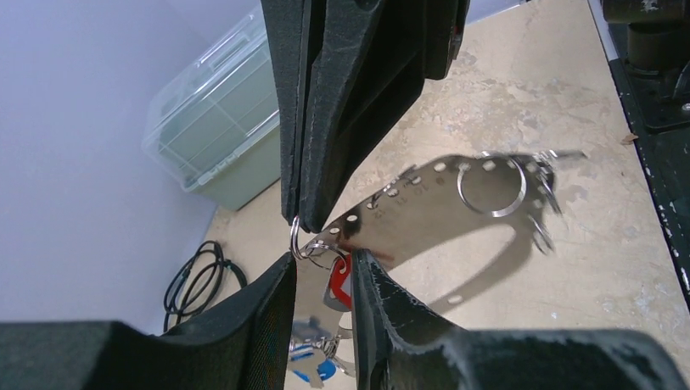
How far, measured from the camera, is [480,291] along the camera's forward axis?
0.39 metres

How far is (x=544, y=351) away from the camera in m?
0.03

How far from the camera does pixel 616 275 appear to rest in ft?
1.08

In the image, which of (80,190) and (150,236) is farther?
(150,236)

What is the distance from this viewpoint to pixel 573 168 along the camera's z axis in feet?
1.34

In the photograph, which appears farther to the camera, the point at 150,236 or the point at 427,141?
the point at 150,236

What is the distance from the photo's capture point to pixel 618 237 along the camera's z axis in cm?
34.6

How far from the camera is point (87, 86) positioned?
2.092 feet

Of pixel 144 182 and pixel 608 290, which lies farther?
pixel 144 182

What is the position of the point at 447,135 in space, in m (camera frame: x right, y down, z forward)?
(0.152, -0.088, 0.538)

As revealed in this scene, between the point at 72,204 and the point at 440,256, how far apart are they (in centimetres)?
58.1

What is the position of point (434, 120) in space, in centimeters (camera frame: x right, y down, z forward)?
(14.0, -11.6, 56.8)

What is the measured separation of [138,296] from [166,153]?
265mm

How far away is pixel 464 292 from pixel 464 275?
0.069ft

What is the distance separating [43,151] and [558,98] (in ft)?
2.50

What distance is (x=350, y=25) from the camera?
0.330 ft

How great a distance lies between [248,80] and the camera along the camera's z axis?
1.850 feet
